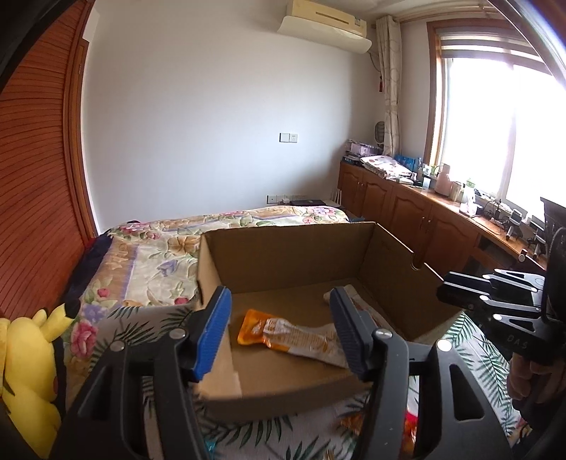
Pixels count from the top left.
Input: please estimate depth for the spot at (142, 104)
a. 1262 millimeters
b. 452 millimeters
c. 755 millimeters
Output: a. 1262 millimeters
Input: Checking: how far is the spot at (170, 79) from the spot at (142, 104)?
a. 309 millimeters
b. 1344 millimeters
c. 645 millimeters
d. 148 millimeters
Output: a. 309 millimeters
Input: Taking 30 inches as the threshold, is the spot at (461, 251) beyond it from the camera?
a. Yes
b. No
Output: a. Yes
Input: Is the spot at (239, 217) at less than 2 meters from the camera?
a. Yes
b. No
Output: a. Yes
